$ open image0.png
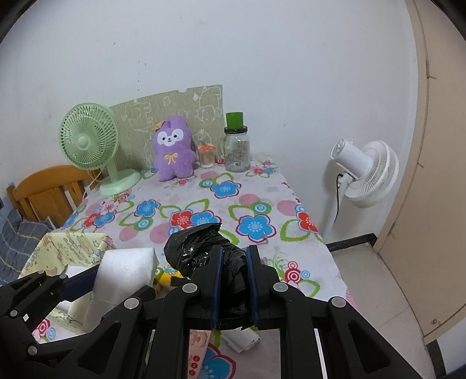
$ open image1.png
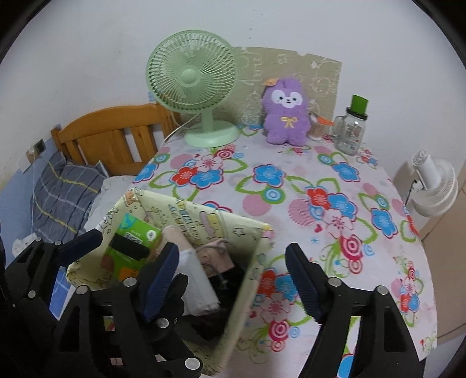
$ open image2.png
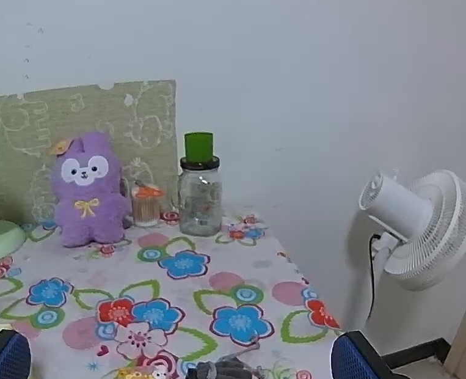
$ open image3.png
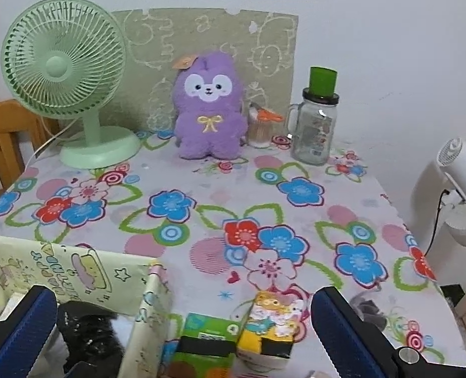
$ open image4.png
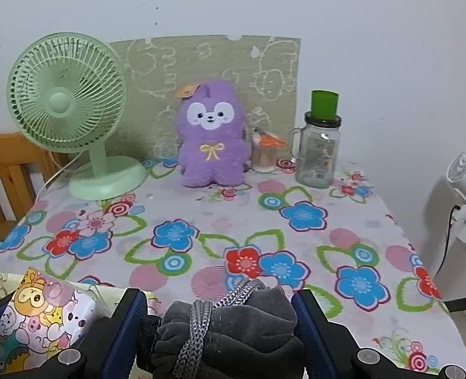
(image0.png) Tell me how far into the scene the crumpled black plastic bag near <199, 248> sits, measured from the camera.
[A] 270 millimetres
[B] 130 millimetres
B

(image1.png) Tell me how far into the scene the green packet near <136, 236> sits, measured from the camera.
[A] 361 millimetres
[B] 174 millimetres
B

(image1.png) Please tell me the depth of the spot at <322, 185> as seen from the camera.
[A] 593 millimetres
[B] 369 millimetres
B

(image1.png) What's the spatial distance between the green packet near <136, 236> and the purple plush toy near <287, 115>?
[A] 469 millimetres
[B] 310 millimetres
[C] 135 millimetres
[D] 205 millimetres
A

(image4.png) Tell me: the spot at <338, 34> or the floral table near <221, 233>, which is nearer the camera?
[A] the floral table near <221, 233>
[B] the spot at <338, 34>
A

